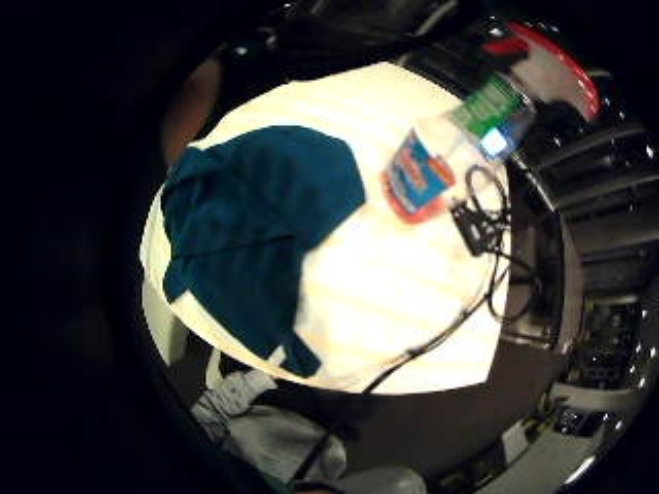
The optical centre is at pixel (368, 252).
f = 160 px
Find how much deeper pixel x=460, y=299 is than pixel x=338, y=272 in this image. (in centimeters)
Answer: Roughly 3.6 centimetres.
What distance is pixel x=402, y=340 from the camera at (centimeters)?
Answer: Roughly 19.5 centimetres.
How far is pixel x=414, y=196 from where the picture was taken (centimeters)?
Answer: Roughly 16.9 centimetres.
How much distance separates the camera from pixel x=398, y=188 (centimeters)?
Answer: Roughly 18.4 centimetres.
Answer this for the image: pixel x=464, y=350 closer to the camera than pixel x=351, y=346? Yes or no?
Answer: No.
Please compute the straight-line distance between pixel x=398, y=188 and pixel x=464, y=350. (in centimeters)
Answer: Roughly 30.1 centimetres.
